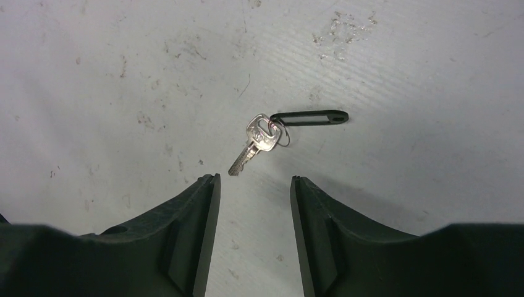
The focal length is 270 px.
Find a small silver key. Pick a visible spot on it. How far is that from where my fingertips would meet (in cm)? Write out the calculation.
Where the fingertips would meet: pixel (254, 181), depth ≈ 14.9 cm
Small silver key: pixel (262, 142), depth ≈ 19.1 cm
Forward = object depth - fingertip depth = 19.1 - 14.9 = 4.2 cm
Right of the fingertips ≈ 0.5 cm
Down from the fingertips ≈ -2.3 cm
Distance = √(forward² + right² + down²) = √(4.2² + 0.5² + (-2.3)²) = 4.8 cm
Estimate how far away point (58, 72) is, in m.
0.27
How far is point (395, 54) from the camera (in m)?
0.15
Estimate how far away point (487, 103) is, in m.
0.14
